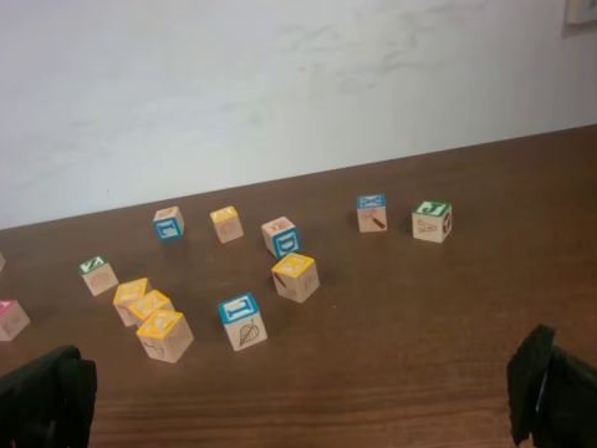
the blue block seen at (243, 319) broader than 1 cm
Yes.
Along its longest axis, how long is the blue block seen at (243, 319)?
My estimate is 4.2 cm.
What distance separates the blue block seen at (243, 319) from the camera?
Estimated at 32.7 cm.
